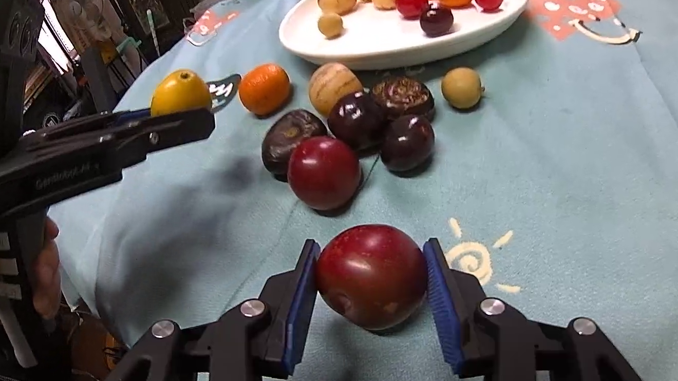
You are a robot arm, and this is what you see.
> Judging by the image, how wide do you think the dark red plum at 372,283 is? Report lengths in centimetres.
4.1cm
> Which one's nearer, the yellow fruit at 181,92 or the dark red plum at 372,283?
The dark red plum
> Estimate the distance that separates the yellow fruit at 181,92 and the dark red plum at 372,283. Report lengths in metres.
0.139m
